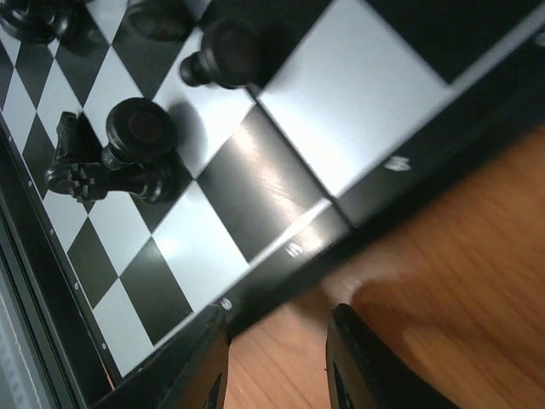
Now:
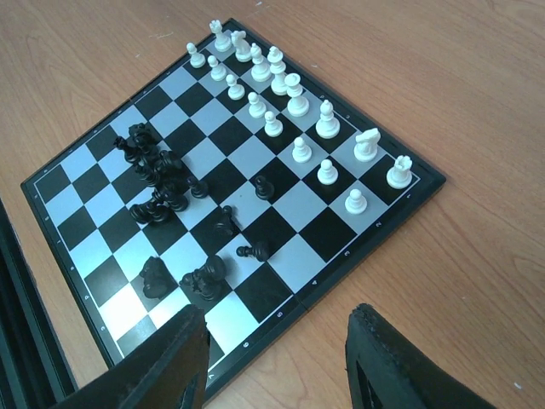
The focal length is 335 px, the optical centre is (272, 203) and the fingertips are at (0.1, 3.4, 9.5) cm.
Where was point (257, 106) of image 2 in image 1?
out of view
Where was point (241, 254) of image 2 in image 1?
[190, 78]
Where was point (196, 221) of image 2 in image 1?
[117, 22]
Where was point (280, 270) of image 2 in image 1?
[292, 123]
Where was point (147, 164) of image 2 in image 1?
out of view
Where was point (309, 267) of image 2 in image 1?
[377, 109]
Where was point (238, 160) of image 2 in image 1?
out of view
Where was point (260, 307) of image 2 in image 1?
[251, 224]
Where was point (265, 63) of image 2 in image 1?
out of view
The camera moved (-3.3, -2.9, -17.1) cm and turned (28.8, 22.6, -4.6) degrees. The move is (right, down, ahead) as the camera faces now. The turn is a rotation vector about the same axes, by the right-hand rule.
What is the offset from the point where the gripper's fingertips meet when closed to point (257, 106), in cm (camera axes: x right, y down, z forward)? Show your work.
Same point in image 1: out of view, so can't triangulate
Estimated depth ~ 29.4 cm
Right of the camera = (x - centre x) * depth / focal length = (257 - 272) * 29.4 / 335 = -1.3 cm
Down from the camera = (y - centre y) * depth / focal length = (106 - 203) * 29.4 / 335 = -8.5 cm
Offset = (right, down, depth) - fingertips = (-1.3, -8.5, 29.4) - (0.1, 3.4, 9.5) = (-1.4, -11.9, 19.9) cm
Between the fingers? no
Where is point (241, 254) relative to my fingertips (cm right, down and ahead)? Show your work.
Same point in image 1: (190, 78)
Lens distortion: small
Corrected for the turn = (190, 78) rotated by (-28.8, -22.6, 4.6) degrees = (41, 235)
Disparity in x = 41 - 241 = -200 px
Pixels from centre = 41 - 272 = -231 px
Depth = (focal length * move right - pixels from centre * move ahead) / disparity = (335 * (-3.3) - (-231) * (-17.1)) / (-200) = (-1105.5 - 3950.1) / (-200) = -5055.6 / (-200) = 25.3 cm
Right of the camera = (x - centre x) * depth / focal length = (241 - 272) * 25.3 / 335 = -2.3 cm
Down from the camera = (y - centre y) * depth / focal length = (254 - 203) * 25.3 / 335 = 3.9 cm
Offset = (right, down, depth) - fingertips = (-2.3, 3.9, 25.3) - (0.1, 3.4, 9.5) = (-2.4, 0.5, 15.8) cm
Between the fingers? no
